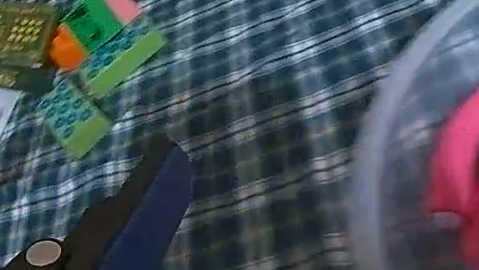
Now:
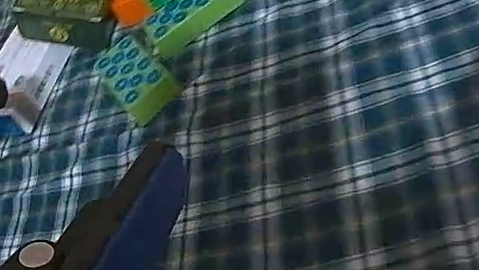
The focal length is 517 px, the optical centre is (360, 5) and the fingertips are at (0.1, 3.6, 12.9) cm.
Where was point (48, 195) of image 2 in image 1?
[2, 225]
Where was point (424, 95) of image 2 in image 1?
[312, 119]
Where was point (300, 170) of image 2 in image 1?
[207, 191]
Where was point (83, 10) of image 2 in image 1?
[25, 57]
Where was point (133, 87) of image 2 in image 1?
[68, 124]
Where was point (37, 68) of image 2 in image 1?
out of view
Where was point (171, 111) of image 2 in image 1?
[103, 144]
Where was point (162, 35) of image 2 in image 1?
[93, 77]
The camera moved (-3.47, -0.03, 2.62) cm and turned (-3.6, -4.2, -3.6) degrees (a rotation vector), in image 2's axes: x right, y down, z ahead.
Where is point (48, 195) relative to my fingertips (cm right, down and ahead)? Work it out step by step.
In image 1: (2, 225)
Lens distortion: too large to triangulate
Estimated depth ~ 22.7 cm
Right of the camera ~ -16.7 cm
Down from the camera ~ 10.2 cm
Offset = (right, down, depth) - fingertips = (-16.7, 10.2, 22.7) - (0.1, 3.6, 12.9) = (-16.8, 6.6, 9.8) cm
Between the fingers? no
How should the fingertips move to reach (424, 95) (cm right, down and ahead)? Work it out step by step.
In image 1: (312, 119)
Lens distortion: small
With the camera's turn undone = (312, 119) rotated by (3.6, 4.2, 3.6) degrees = (344, 83)
Parallax in x = 344 - 424 = -80 px
Pixels from centre = 344 - 360 = -16 px
Depth = (focal length * move right - pixels from centre * move ahead) / parallax = (517 * (-3.47) - (-16) * 2.62) / (-80) = (-1793.99 - (-41.92)) / (-80) = -1752.07 / (-80) = 21.9 cm
Right of the camera = (x - centre x) * depth / focal length = (424 - 360) * 21.9 / 517 = 2.7 cm
Down from the camera = (y - centre y) * depth / focal length = (95 - 5) * 21.9 / 517 = 3.8 cm
Offset = (right, down, depth) - fingertips = (2.7, 3.8, 21.9) - (0.1, 3.6, 12.9) = (2.6, 0.2, 9.0) cm
Between the fingers? no
